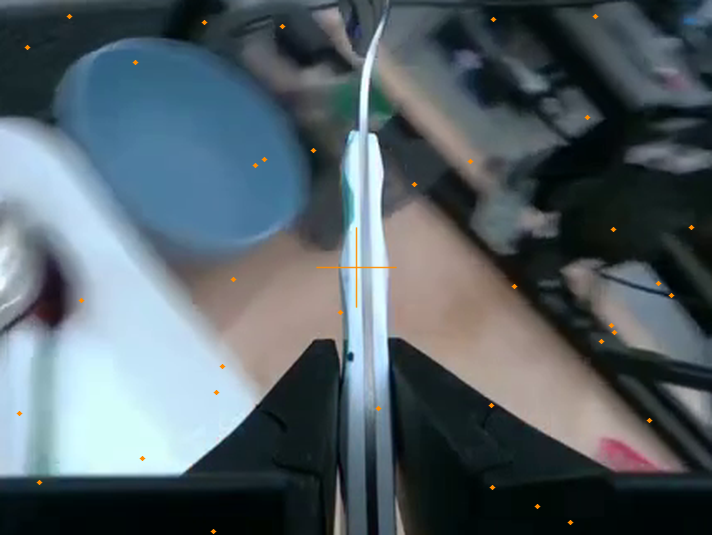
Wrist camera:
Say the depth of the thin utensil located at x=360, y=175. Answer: around 109 millimetres
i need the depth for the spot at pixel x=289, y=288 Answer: around 404 millimetres
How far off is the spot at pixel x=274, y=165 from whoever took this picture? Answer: around 359 millimetres
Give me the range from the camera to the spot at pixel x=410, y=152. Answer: around 470 millimetres
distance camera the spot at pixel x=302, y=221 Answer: around 424 millimetres
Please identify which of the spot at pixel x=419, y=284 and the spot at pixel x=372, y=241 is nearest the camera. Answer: the spot at pixel x=372, y=241
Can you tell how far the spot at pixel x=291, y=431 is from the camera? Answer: around 68 millimetres
